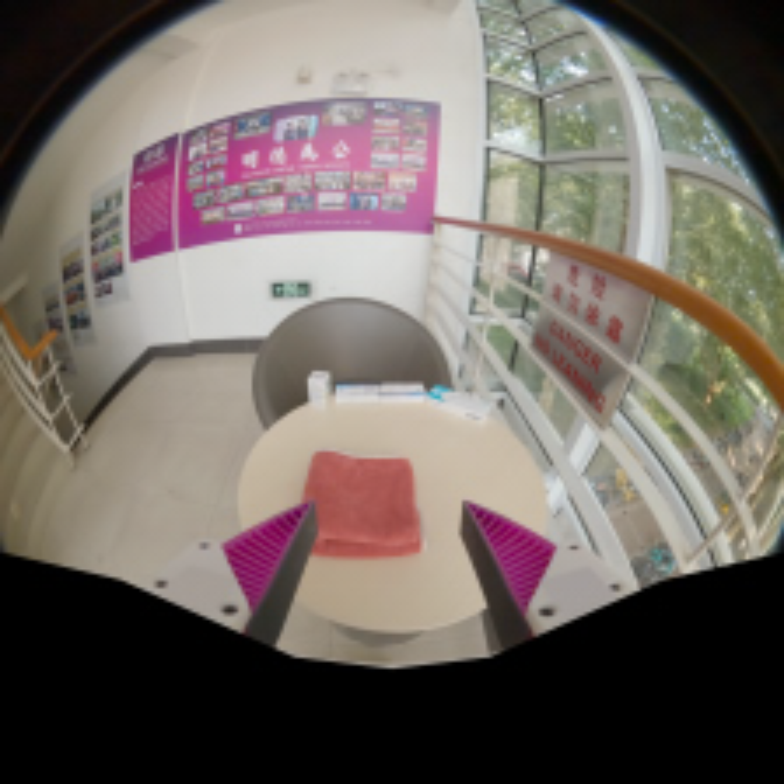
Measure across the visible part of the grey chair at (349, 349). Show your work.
Actual span ~ 75.3 cm
Edge pixels: (254, 372), (428, 331)
Span in the image = sqrt((428 - 254)**2 + (372 - 331)**2) = 179 px
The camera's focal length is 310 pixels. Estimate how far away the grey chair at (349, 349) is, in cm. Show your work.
Distance from the camera = focal length * actual span / span in the image = 310 * 75.3 / 179 = 130.4 cm
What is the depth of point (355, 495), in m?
0.47
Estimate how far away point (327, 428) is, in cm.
65.9
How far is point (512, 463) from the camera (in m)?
0.59
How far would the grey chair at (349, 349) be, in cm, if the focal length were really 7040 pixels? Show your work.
Distance from the camera = focal length * actual span / span in the image = 7040 * 75.3 / 179 = 2961.5 cm
